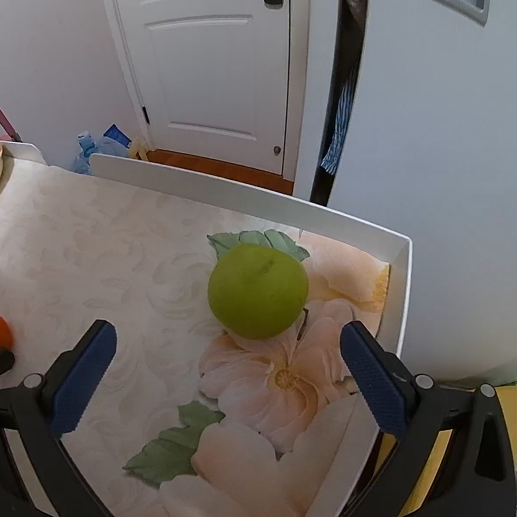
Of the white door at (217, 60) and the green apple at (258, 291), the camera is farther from the white door.
